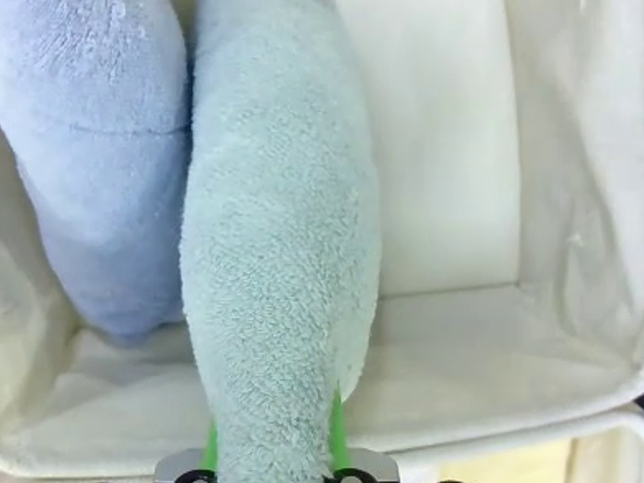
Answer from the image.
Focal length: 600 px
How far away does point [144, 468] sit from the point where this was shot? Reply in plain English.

That's 19.2 centimeters.

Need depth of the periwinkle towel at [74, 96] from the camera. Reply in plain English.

Around 17.0 centimeters.

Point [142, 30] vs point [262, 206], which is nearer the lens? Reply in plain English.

Point [262, 206] is closer to the camera.

